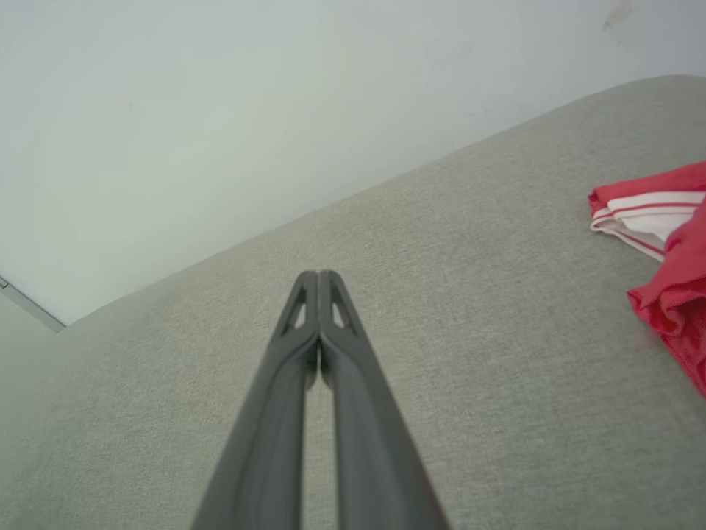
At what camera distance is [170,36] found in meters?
0.529

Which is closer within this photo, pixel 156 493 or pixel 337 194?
pixel 156 493

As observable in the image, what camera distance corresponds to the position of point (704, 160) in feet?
0.925

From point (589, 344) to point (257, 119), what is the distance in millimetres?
578

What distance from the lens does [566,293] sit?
0.244m

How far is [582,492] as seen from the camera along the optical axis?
0.174 m

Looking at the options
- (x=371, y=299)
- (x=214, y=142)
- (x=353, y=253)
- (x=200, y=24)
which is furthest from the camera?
(x=214, y=142)

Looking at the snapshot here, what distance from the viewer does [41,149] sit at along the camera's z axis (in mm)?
633

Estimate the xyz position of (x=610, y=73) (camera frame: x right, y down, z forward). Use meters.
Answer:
(0.396, -0.295, 0.574)

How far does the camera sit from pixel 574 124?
1.292 feet

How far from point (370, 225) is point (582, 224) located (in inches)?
7.66

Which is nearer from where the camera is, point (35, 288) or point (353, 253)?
point (353, 253)

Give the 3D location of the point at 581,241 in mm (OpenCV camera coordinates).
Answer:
(162, -17, 269)

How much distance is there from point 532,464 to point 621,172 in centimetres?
24.6

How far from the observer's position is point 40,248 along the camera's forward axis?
0.783 m

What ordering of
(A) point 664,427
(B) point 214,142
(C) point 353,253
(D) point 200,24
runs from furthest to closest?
(B) point 214,142 > (D) point 200,24 > (C) point 353,253 > (A) point 664,427

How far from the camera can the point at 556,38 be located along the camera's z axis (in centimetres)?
54.5

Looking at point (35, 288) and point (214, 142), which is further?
point (35, 288)

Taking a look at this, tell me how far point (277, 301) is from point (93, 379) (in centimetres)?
27.4

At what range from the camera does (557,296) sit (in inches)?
9.66

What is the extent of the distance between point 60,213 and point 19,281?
0.320 m

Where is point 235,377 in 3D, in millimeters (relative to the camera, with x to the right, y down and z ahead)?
(-103, 99, 307)

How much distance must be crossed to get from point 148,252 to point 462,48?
74.2 centimetres
